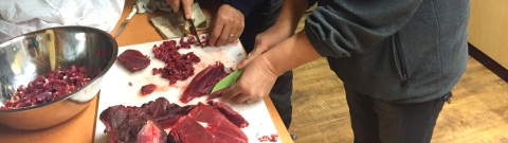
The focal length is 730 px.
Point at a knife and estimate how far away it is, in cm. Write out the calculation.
Position in the image: (192, 24)
Endpoints: (180, 4), (200, 42)
Size in the image = √((200 - 180)² + (42 - 4)²) = 43 px
Actual size ≈ 14.0 cm
Depth = focal length × actual size / size in the image = 730 × 14.0 / 43 = 237.7 cm
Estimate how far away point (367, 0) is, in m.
1.753
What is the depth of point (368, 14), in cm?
175.3
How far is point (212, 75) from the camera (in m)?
2.135
